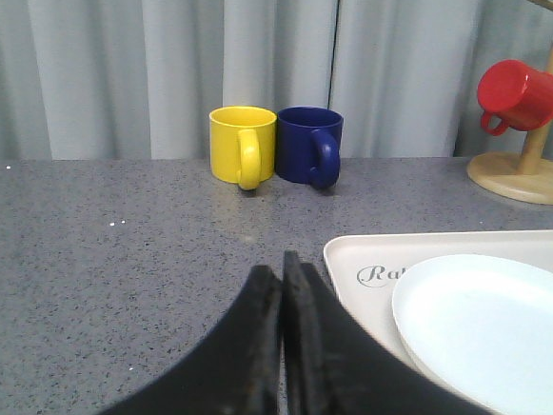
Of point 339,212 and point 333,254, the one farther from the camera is point 339,212.
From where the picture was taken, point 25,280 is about 42 centimetres away.
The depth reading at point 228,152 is 59 centimetres.
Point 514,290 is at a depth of 42 centimetres.
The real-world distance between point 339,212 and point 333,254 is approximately 10 centimetres.
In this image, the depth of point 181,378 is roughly 7 centimetres.
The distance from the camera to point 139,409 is 6 centimetres.
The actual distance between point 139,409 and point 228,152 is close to 54 centimetres.
